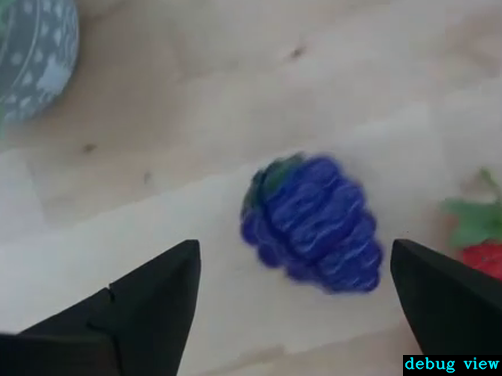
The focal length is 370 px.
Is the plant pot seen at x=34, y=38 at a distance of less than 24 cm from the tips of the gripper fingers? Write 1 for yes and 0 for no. 1
